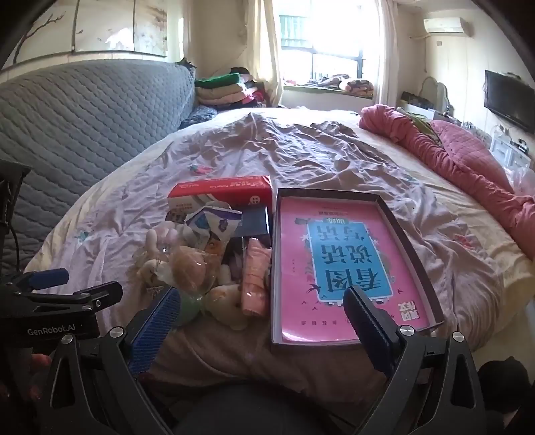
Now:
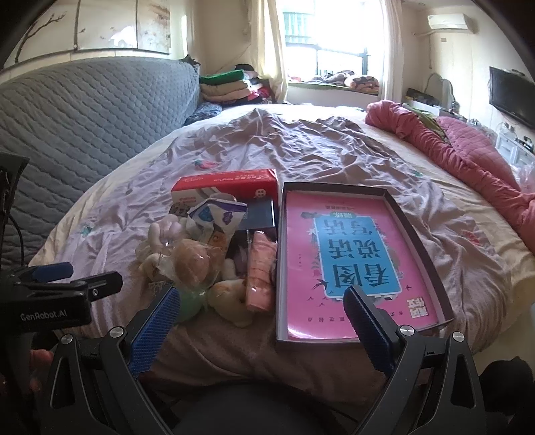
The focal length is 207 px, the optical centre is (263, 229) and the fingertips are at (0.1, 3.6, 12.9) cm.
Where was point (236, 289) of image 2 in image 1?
[232, 294]
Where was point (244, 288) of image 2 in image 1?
[240, 293]
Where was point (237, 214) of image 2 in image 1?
[232, 222]
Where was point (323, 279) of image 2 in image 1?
[316, 284]
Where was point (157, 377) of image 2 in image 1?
[156, 379]
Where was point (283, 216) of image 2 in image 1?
[277, 222]
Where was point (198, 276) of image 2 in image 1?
[196, 282]
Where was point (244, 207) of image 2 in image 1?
[239, 215]
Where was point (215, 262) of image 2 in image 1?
[211, 268]
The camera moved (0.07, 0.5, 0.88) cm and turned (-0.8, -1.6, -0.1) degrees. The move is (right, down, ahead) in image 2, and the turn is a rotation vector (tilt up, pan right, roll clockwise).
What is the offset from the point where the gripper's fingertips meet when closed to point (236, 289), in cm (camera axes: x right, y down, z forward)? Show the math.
Match in image 1: (232, 294)
Lens distortion: small
Corrected for the turn = (232, 294) rotated by (0.8, 1.6, 0.1) degrees = (238, 291)
Shift in x = 238 - 236 = 2 px, too small to triangulate
Estimated depth: about 21.5 cm
Right of the camera: about -2.9 cm
Down from the camera: about 6.5 cm
From the fingertips = (right, down, depth) - fingertips = (-2.9, 6.5, 21.5) - (0.1, 3.6, 12.9) = (-3.0, 2.9, 8.6) cm
Between the fingers? no
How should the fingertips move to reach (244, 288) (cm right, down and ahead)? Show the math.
Match in image 1: (240, 293)
Lens distortion: small
Corrected for the turn = (240, 293) rotated by (0.8, 1.6, 0.1) degrees = (246, 290)
Shift in x = 246 - 244 = 2 px, too small to triangulate
Estimated depth: about 21.7 cm
Right of the camera: about -2.0 cm
Down from the camera: about 6.4 cm
From the fingertips = (right, down, depth) - fingertips = (-2.0, 6.4, 21.7) - (0.1, 3.6, 12.9) = (-2.1, 2.8, 8.8) cm
Between the fingers? no
